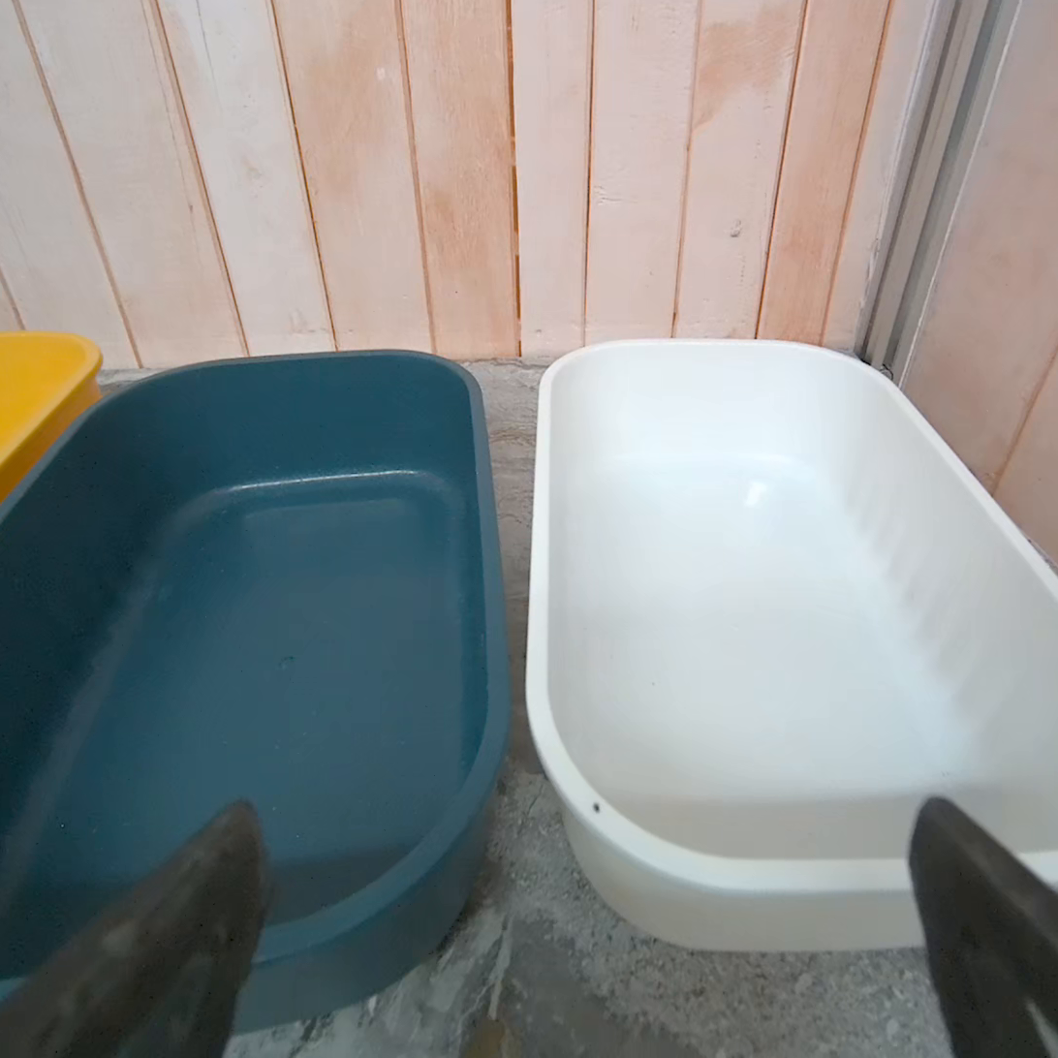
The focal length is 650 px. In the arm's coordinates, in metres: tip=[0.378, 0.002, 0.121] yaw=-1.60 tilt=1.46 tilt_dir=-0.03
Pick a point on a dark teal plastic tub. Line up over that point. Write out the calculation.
Dark teal plastic tub: pixel (213, 619)
Where the gripper would land: below the picture
Error right in the picture ≈ -0.147 m
Error up in the picture ≈ 0.139 m
Picture right, in the arm's axes = (cos(yaw), sin(yaw)) = (cos(-1.60), sin(-1.60)) = (-0.029, -1.000)
Picture up, in the arm's axes = (-sin(yaw), cos(yaw)) = (1.000, -0.029)
Move = error right × picture right + error up × picture up = -0.147 × (-0.029, -1.000) + 0.139 × (1.000, -0.029) = (0.143, 0.143) m
Goal = tip + move = (0.378, 0.002) + (0.143, 0.143) = (0.521, 0.145) m
Length of the move = √(0.143² + 0.143²) = 0.202 m
Already lined up (within 0.02 m)? 0.202 ≥ 0.02, so no
